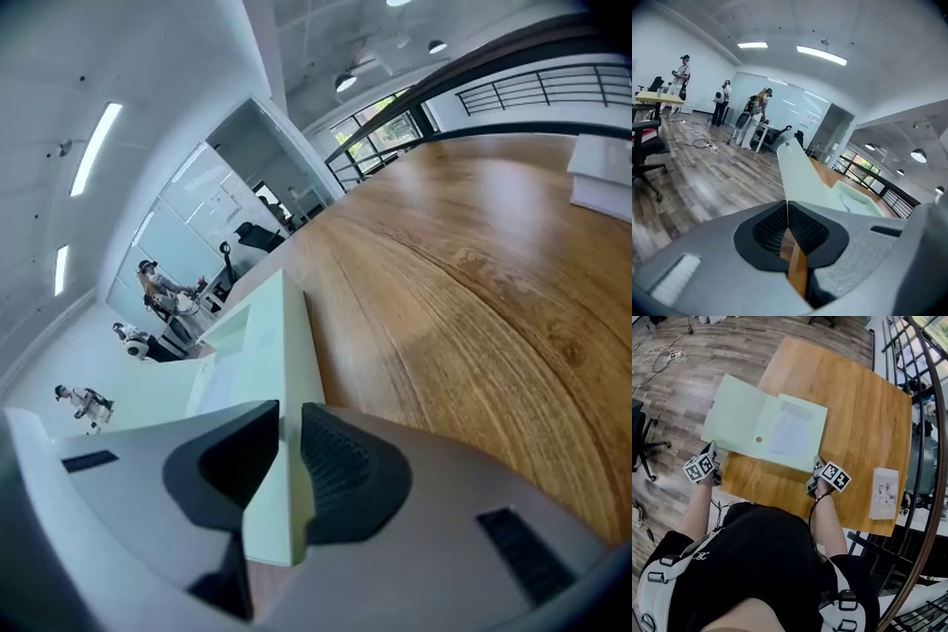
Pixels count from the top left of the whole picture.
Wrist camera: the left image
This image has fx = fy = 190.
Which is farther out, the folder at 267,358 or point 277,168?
Point 277,168, by depth.
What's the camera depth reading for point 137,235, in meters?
2.19m from the camera.
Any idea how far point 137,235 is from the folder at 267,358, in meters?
They're about 3.93m apart.
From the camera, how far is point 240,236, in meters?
That's 2.28m.
